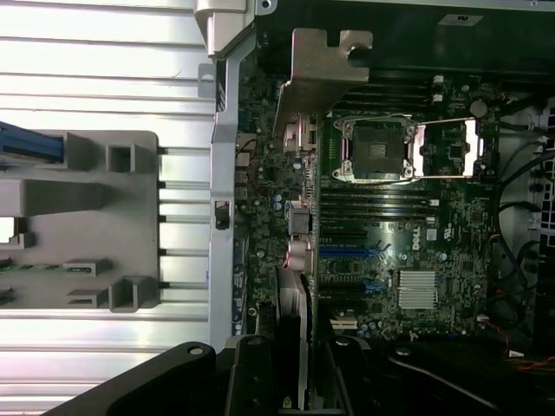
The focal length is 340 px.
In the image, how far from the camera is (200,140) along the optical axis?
398mm

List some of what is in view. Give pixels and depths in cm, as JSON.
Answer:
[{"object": "silver end bracket", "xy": [323, 74], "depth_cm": 10.5}]

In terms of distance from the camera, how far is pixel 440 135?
0.387m

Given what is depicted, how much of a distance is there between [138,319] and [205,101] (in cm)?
27.0

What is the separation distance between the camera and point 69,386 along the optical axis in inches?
16.01

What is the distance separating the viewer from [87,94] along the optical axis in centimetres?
39.1

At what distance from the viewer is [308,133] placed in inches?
5.44

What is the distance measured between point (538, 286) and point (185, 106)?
1.425ft

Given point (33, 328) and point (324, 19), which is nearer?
point (324, 19)

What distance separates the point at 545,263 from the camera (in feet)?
1.149

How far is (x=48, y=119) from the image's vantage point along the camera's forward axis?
39.2 cm

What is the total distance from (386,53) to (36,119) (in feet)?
1.299

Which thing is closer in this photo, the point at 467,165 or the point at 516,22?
the point at 516,22

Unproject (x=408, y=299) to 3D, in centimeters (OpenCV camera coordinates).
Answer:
(15.2, 10.1, 39.3)

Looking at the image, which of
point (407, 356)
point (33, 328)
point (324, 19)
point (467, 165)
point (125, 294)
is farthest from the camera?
point (33, 328)

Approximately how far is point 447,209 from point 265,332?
0.340m

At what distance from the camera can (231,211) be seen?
0.774 feet

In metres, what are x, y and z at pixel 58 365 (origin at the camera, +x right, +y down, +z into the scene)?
(-0.262, 0.184, 0.405)
